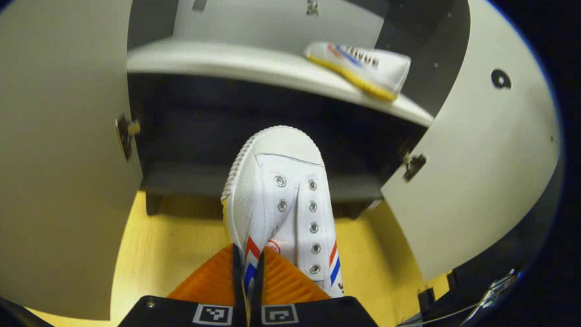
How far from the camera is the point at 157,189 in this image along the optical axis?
25.9 centimetres

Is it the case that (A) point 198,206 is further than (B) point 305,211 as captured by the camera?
Yes

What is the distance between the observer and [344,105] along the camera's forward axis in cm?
56.7

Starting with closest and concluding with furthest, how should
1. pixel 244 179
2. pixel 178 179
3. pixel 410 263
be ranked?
pixel 244 179 → pixel 178 179 → pixel 410 263

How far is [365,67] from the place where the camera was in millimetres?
218

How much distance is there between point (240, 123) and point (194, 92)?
0.468 feet

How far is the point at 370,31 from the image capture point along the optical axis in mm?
370

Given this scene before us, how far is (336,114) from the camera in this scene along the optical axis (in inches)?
23.14

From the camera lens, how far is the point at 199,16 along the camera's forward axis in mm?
281

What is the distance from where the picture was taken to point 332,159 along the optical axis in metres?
0.467

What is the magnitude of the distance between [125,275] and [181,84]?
471 millimetres

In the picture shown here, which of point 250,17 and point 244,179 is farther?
point 250,17

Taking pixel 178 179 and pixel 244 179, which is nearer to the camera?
pixel 244 179

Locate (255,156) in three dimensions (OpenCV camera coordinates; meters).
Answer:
(-0.028, -0.006, 0.164)

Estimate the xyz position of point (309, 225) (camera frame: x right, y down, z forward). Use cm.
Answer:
(1.7, 5.6, 16.0)

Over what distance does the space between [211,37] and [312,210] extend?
406 millimetres

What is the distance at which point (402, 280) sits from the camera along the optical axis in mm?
394

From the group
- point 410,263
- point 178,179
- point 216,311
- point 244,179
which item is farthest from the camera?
point 410,263

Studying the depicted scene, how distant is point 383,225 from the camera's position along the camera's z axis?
20.36 inches

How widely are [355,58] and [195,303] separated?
11.49 inches

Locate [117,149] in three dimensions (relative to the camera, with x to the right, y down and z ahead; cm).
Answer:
(-16.0, -1.5, 14.7)

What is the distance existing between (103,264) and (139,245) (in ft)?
0.665

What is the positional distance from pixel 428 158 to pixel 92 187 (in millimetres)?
453
